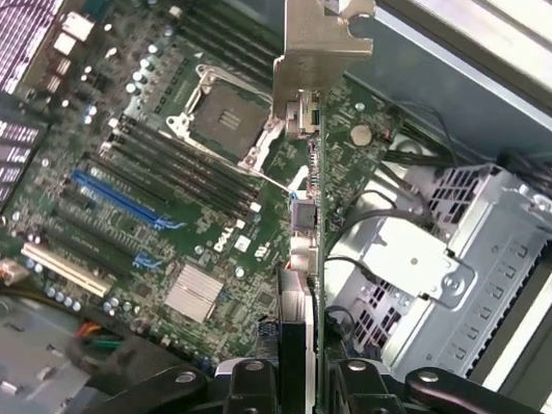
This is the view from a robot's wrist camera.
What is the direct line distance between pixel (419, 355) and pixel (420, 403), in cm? ~24.9cm
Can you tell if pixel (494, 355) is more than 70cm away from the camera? nope
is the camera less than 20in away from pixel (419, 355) yep
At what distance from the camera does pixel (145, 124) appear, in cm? ~38.3cm
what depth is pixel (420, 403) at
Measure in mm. ~95mm
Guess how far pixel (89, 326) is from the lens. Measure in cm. ~36.6cm
